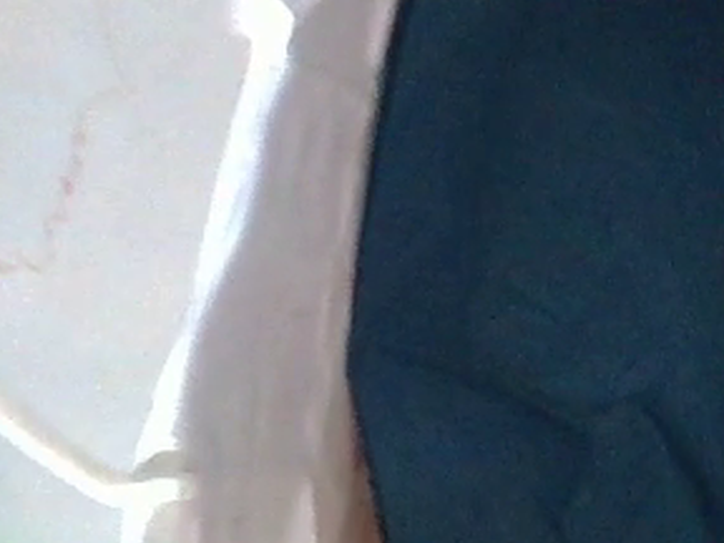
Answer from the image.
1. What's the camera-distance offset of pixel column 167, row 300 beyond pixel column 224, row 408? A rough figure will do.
about 29 centimetres
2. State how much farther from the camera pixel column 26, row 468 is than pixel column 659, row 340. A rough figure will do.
about 24 centimetres
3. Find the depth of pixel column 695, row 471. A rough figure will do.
about 24 centimetres
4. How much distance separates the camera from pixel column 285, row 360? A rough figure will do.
about 18 centimetres
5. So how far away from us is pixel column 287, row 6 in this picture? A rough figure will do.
about 16 centimetres
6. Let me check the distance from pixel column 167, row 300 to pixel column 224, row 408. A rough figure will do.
about 30 centimetres
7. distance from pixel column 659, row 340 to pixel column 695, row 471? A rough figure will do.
about 3 centimetres
